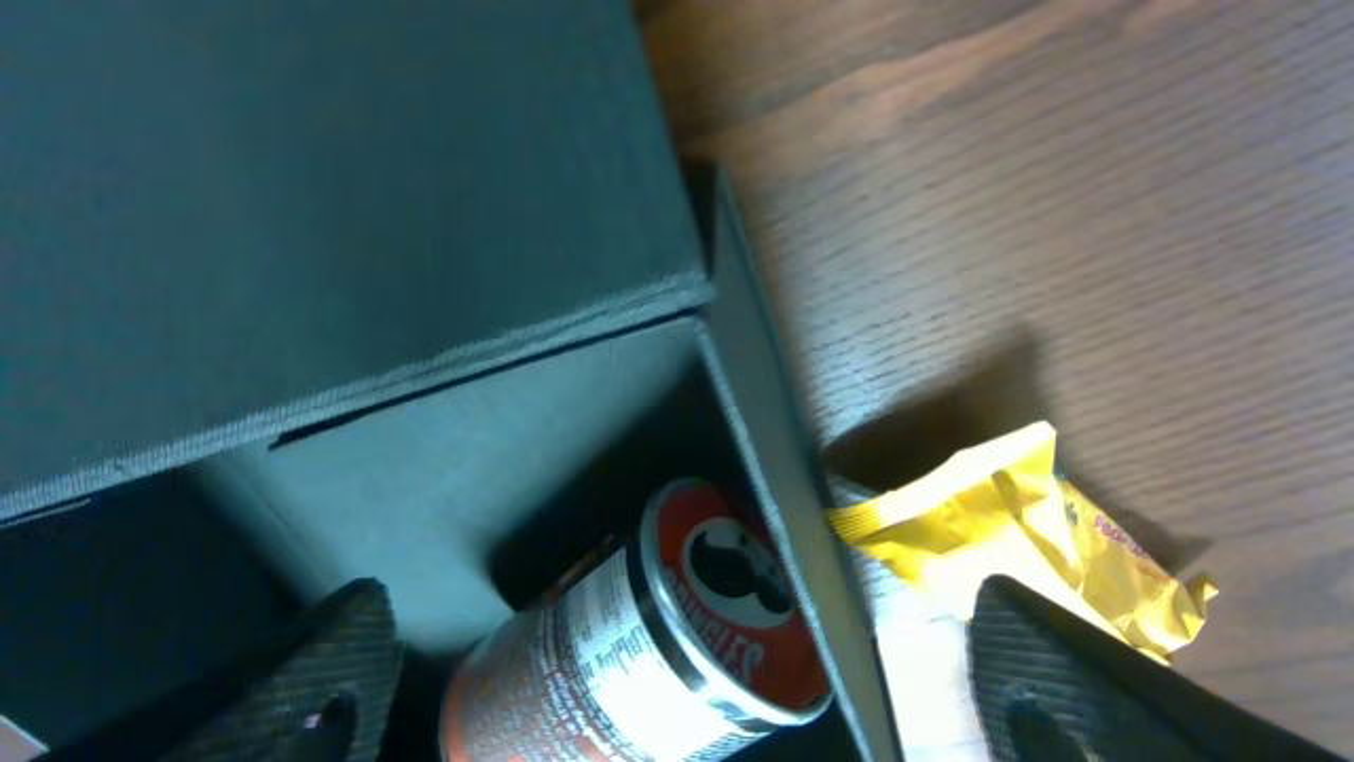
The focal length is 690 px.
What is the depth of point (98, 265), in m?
0.103
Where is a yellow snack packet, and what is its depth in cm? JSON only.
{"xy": [989, 517], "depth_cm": 18.3}
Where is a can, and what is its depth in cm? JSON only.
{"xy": [656, 667], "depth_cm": 16.1}
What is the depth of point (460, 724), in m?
0.196
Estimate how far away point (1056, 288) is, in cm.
17.5
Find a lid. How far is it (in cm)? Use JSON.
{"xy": [722, 572], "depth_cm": 17.7}
